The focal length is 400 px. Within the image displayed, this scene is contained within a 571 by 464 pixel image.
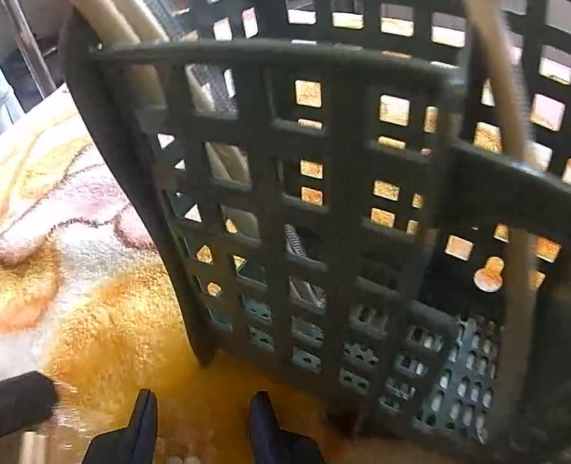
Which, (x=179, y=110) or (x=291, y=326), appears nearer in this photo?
(x=179, y=110)

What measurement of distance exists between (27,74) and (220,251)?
0.830m

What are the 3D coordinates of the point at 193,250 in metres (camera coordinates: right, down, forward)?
(-0.022, 0.004, 0.093)

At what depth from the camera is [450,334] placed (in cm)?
6.7

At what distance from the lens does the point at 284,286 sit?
3.37 inches

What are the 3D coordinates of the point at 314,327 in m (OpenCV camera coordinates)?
(0.008, 0.024, 0.098)

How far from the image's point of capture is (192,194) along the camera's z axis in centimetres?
7.8

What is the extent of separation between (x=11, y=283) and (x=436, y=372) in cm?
19.3

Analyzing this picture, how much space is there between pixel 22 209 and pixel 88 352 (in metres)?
0.133

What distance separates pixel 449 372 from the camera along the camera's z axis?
4.53 inches

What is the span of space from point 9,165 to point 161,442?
0.867 ft

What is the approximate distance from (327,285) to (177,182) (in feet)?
0.118

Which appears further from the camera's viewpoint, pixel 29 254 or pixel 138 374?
pixel 29 254

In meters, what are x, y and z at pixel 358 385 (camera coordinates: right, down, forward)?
(0.021, 0.039, 0.099)

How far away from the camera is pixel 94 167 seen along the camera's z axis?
9.00 inches

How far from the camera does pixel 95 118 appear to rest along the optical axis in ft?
0.216

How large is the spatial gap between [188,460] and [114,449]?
0.123 feet

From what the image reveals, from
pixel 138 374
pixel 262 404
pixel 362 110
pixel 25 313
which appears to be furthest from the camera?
pixel 25 313

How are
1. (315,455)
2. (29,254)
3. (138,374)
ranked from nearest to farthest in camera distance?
(315,455) < (138,374) < (29,254)

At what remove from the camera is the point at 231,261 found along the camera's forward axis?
90 mm

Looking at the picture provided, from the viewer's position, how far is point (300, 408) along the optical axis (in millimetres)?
118

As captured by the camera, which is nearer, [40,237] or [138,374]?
[138,374]

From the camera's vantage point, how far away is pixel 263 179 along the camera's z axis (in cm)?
6.7
